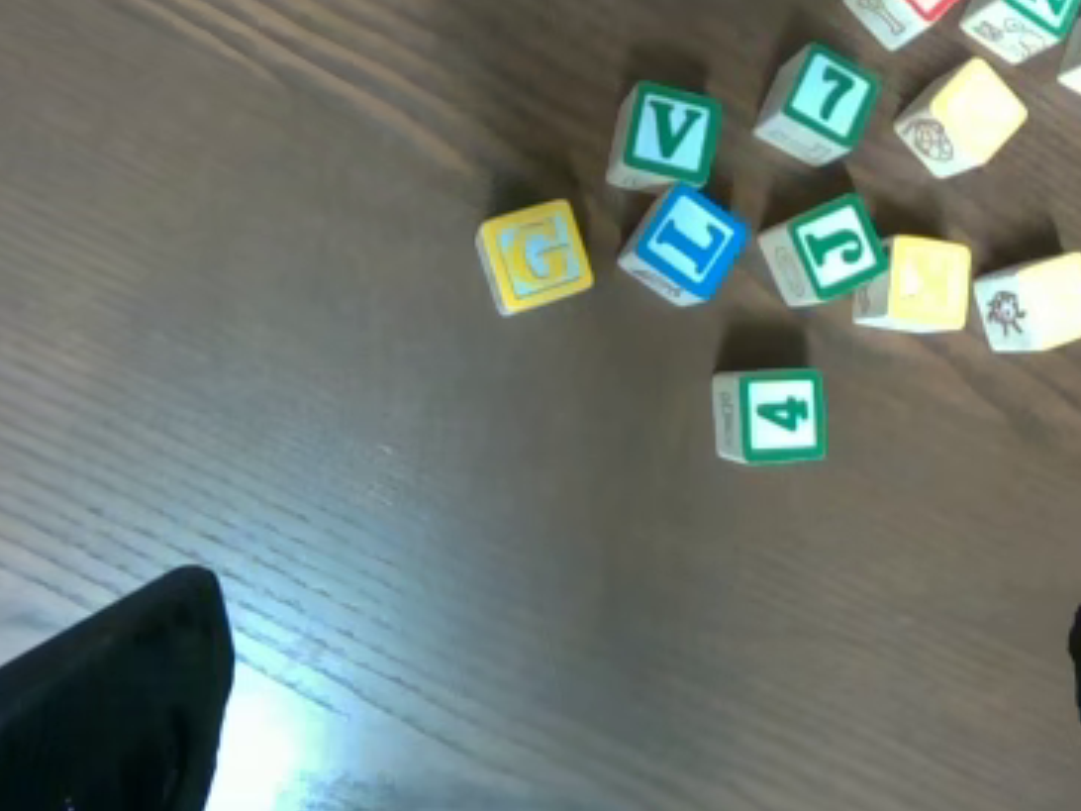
Question: relative to the blue-lettered cube at (x=687, y=239), is the yellow cube at (x=966, y=117) down or up in the photo
Answer: up

Question: In the picture, would the yellow cube at (x=966, y=117) be moved right or left to get to the blue-lettered cube at (x=687, y=239)?
Answer: left

Question: Compared with 3cm, is the yellow cube at (x=966, y=117) narrower?
Answer: nope

Question: Quick check: is the blue-lettered cube at (x=687, y=239) less than 2cm wide?
Answer: nope

